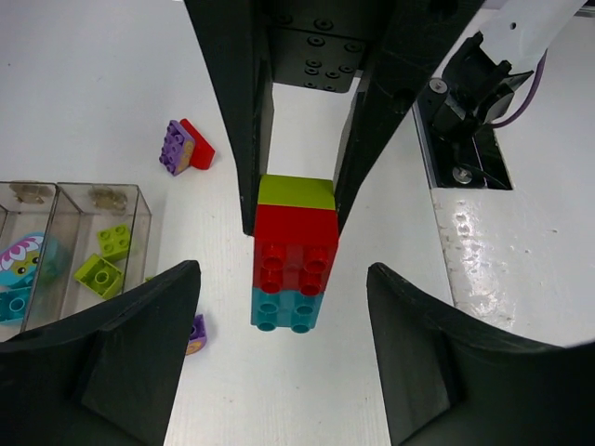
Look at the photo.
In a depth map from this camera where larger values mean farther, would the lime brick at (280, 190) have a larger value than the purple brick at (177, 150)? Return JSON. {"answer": "no"}
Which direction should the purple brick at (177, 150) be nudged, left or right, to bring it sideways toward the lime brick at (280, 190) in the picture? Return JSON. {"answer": "right"}
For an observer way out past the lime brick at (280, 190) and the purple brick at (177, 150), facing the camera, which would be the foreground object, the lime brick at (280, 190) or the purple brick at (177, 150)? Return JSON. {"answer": "the purple brick"}
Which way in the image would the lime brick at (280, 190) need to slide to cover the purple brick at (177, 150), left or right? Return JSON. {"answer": "left"}
